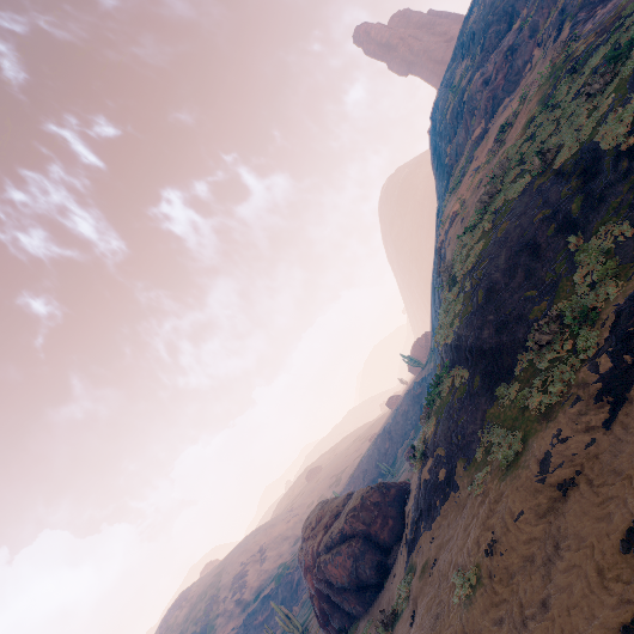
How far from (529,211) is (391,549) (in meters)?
16.3

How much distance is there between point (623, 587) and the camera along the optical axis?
602cm

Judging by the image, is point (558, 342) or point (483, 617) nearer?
point (483, 617)

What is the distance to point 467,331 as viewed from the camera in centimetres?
1590

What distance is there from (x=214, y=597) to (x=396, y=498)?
68.5 meters

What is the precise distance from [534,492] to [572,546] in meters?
1.74

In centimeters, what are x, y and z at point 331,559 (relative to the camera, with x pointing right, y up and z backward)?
(73, -1262, -2026)

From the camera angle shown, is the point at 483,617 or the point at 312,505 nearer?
the point at 483,617

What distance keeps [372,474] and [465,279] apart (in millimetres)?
53875

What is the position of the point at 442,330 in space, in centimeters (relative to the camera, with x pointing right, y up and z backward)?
(598, -65, -1889)

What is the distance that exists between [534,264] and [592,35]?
47.2 feet

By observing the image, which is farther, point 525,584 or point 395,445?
point 395,445

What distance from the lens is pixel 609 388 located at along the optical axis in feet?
30.1

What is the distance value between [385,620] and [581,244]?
14.8 meters

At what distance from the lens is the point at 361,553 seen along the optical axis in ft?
62.8

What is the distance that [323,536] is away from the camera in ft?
72.8

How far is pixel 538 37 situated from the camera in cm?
3068

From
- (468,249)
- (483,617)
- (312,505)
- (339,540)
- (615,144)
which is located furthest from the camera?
(312,505)

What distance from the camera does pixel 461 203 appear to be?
28619 mm

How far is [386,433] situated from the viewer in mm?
64819

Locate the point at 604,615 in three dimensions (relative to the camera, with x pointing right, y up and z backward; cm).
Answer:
(424, -441, -603)

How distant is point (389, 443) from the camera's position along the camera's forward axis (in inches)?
2503

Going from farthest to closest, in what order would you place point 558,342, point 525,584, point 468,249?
point 468,249
point 558,342
point 525,584
